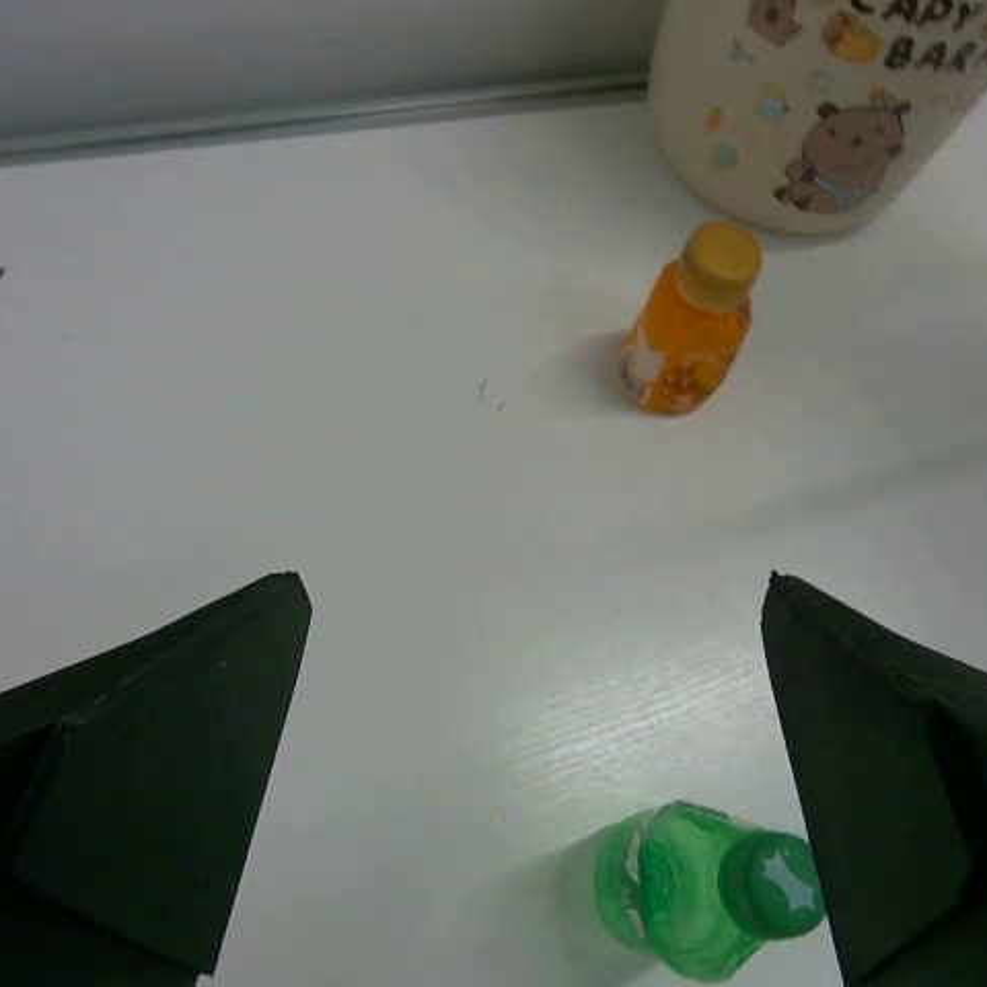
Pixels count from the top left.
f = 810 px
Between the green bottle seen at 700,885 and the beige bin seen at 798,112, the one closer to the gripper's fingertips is the green bottle.
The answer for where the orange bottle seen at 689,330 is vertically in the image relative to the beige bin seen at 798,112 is down.
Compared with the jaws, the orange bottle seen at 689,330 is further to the right in the image.
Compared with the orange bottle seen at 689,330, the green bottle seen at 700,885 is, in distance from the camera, closer.
